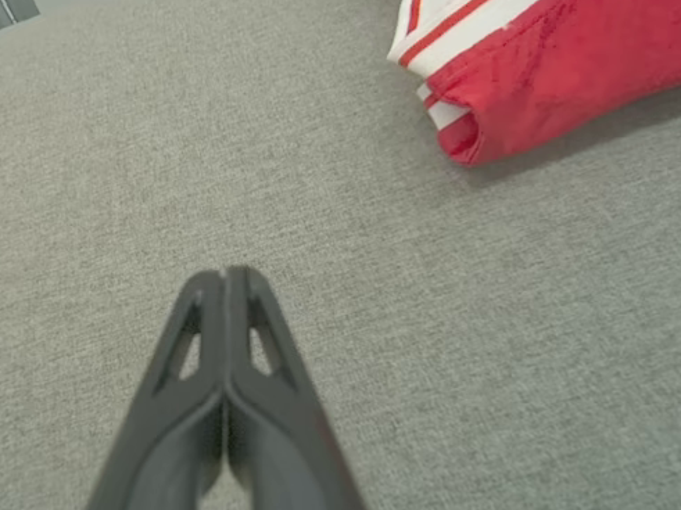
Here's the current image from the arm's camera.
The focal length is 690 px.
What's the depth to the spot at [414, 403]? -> 186 millimeters or so.
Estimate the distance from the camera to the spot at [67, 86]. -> About 322 millimeters.
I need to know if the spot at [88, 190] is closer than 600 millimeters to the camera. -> Yes
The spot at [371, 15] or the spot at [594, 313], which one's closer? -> That would be the spot at [594, 313].
